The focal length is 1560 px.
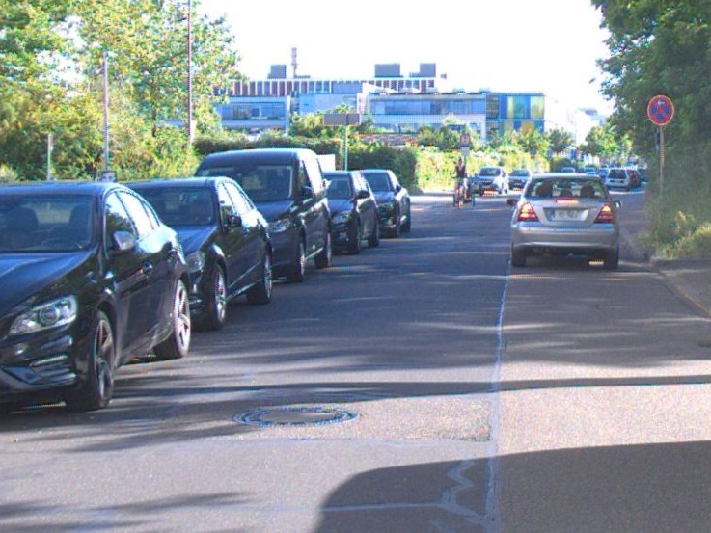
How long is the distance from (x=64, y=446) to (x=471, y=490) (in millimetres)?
2650

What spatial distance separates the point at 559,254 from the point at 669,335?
9.35 meters

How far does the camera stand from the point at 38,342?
9839 millimetres

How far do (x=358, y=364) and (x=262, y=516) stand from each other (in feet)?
17.2

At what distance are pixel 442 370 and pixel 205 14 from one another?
206 ft

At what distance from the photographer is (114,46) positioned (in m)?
59.6

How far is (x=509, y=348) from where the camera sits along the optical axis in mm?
13531

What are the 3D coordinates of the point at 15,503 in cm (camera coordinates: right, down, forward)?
(-156, 104, 754)

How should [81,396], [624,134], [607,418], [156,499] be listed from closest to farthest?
1. [156,499]
2. [607,418]
3. [81,396]
4. [624,134]

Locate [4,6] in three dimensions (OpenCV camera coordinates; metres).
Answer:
(-11.45, -8.17, 52.38)

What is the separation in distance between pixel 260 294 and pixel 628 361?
22.0 ft

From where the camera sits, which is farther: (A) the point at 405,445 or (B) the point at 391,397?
(B) the point at 391,397

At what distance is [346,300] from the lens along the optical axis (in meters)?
18.5

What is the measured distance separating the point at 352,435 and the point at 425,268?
14.7 m

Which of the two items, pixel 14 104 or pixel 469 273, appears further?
pixel 14 104

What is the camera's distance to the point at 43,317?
395 inches

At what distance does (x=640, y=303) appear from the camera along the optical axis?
18.3m

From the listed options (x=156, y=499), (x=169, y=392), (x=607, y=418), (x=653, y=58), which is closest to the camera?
(x=156, y=499)

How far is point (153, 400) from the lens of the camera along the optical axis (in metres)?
10.9

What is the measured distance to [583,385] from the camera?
1126 cm

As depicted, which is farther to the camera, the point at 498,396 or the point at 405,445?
the point at 498,396

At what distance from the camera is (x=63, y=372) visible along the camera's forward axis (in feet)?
32.7

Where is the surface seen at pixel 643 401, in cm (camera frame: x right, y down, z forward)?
(195, 87, 1045)
